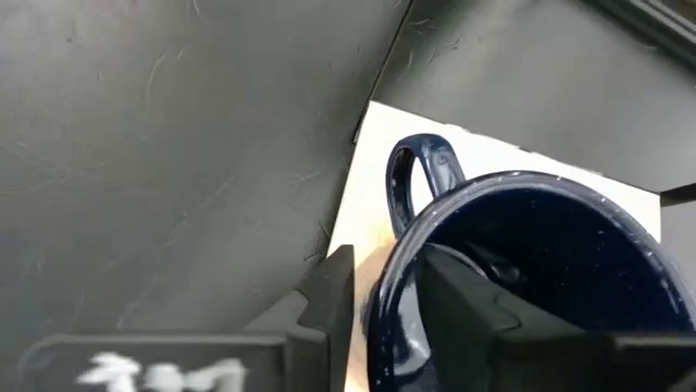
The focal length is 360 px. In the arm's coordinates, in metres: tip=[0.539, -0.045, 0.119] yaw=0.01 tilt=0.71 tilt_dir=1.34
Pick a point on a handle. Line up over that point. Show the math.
Handle: at (424, 146)
Spot straight below the gripper: (384, 257)
Gap right in the picture ≈ 0.017 m
Gap up in the picture ≈ 0.041 m
Picture right, in the arm's axes = (cos(yaw), sin(yaw)) = (cos(0.01), sin(0.01)) = (1.000, 0.010)
Picture up, in the arm's axes = (-sin(yaw), cos(yaw)) = (-0.010, 1.000)
Move = gap right × picture right + gap up × picture up = 0.017 × (1.000, 0.010) + 0.041 × (-0.010, 1.000) = (0.017, 0.041) m
New position = tip + move = (0.539, -0.045) + (0.017, 0.041) = (0.556, -0.004) m
Length of the move = √(0.017² + 0.041²) = 0.044 m
Lined up already (within 0.02 m)? 0.044 ≥ 0.02, so no
